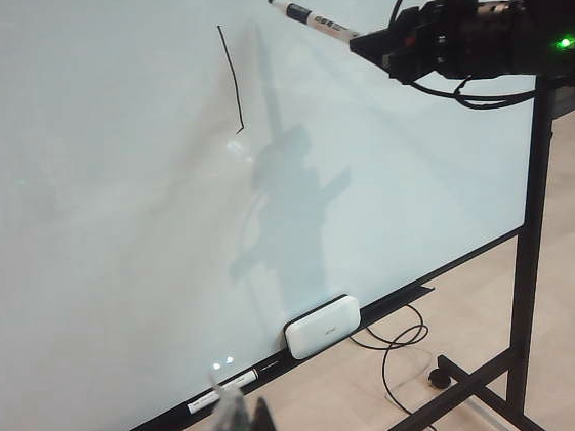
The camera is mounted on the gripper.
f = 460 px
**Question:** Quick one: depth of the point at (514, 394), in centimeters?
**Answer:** 117.8 centimeters

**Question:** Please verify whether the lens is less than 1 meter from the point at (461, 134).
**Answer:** Yes

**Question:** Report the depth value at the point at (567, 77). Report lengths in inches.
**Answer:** 13.4 inches

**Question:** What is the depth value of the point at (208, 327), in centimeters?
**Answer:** 64.7 centimeters

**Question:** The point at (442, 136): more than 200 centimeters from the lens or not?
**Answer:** No

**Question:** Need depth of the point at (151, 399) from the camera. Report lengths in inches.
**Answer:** 25.2 inches

